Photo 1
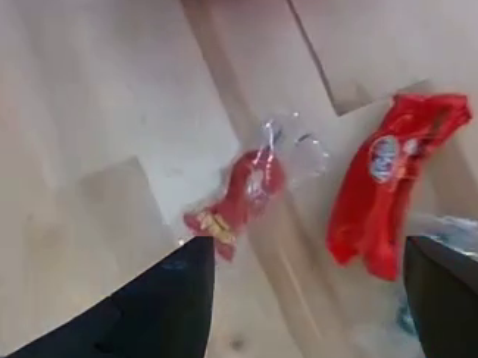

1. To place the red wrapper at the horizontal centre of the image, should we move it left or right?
left
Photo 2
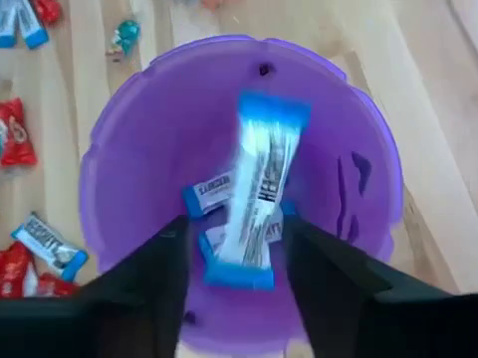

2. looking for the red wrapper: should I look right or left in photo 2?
left
